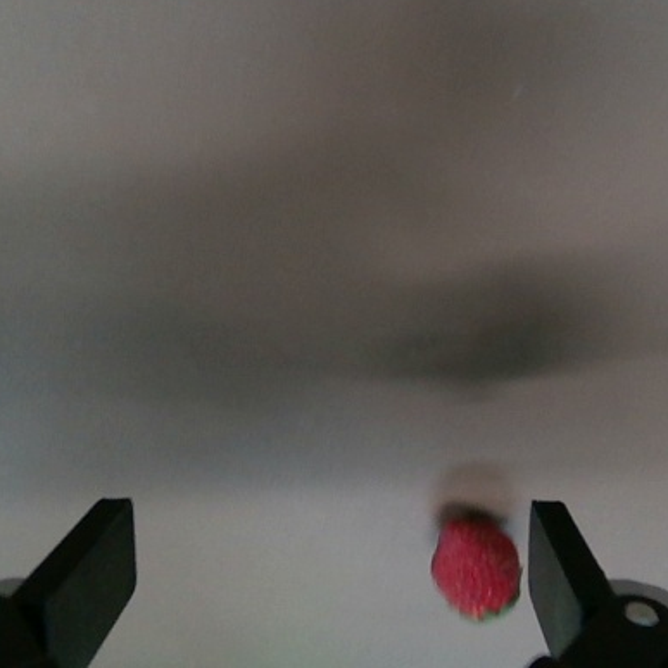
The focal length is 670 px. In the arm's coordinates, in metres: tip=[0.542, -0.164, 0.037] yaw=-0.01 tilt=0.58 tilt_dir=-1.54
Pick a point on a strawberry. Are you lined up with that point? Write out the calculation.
Strawberry: at (477, 565)
Spot straight below the gripper: (336, 388)
Gap right in the image ≈ 0.043 m
Gap up in the image ≈ -0.066 m
Image right, in the arm's axes = (cos(yaw), sin(yaw)) = (cos(-0.01), sin(-0.01)) = (1.000, -0.010)
Image up, in the arm's axes = (-sin(yaw), cos(yaw)) = (0.010, 1.000)
Move = gap right × image right + gap up × image up = 0.043 × (1.000, -0.010) + (-0.066) × (0.010, 1.000) = (0.042, -0.066) m
Goal = tip + move = (0.542, -0.164) + (0.042, -0.066) = (0.584, -0.230) m
Distance to move = √(0.042² + (-0.066)²) = 0.078 m
Lined up (within 0.02 m)? 0.078 ≥ 0.02, so no
